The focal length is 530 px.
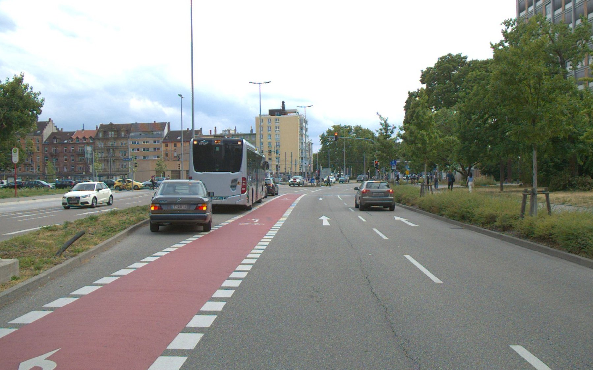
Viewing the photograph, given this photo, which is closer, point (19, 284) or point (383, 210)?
point (19, 284)

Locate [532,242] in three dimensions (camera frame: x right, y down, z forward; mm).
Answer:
(5385, 1242, 12068)

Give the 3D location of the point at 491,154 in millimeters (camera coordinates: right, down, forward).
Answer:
(15396, -2263, 41652)

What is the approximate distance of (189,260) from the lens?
32.7ft

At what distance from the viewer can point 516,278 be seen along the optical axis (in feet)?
27.1

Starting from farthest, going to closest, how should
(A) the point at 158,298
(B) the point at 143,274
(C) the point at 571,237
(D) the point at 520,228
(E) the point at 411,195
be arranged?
1. (E) the point at 411,195
2. (D) the point at 520,228
3. (C) the point at 571,237
4. (B) the point at 143,274
5. (A) the point at 158,298

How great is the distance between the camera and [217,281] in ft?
26.2

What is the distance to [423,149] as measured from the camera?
2770 centimetres

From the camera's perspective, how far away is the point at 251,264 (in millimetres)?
9560

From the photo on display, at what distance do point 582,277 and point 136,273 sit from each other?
277 inches

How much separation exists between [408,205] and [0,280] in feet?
77.3

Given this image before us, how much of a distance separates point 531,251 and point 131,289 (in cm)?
830

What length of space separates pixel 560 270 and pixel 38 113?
46.8m

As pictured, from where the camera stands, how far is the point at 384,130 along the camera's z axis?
42.2 meters

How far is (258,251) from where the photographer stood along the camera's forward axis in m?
11.3

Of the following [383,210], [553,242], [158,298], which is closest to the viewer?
[158,298]

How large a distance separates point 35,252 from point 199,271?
11.6ft

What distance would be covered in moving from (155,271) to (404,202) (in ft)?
78.5

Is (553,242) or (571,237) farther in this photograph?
(553,242)

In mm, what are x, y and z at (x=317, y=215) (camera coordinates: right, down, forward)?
(898, 1239, 22373)

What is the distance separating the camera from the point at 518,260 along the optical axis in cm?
1002

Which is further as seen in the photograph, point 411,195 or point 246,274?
point 411,195

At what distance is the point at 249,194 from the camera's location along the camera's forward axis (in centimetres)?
2440
